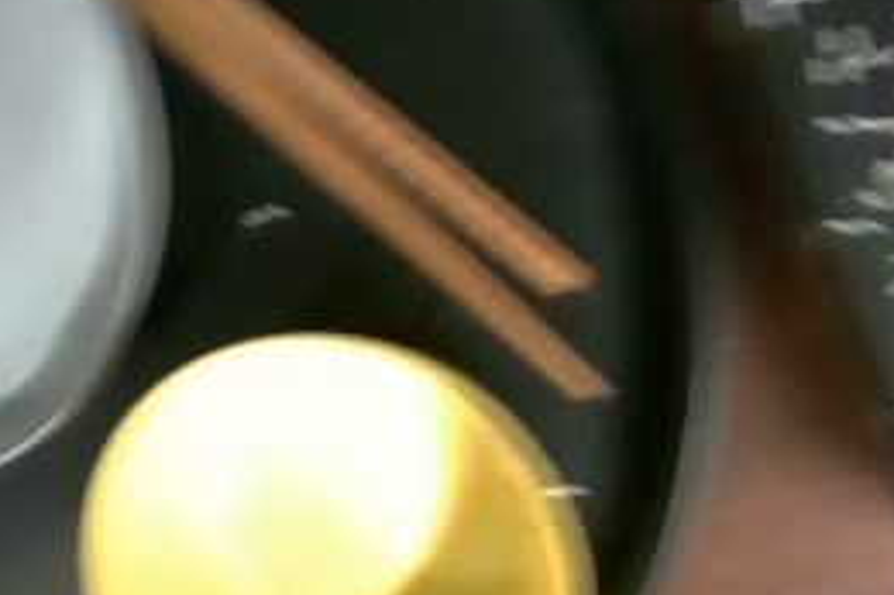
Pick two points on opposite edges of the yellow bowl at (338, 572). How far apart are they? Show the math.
True size ≈ 12.4 cm
Edge pixels: (84, 581), (589, 581)
Size in the image = 589 - 84 = 505 px
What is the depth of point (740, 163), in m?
0.26
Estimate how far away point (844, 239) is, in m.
0.26
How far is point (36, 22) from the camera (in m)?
0.31
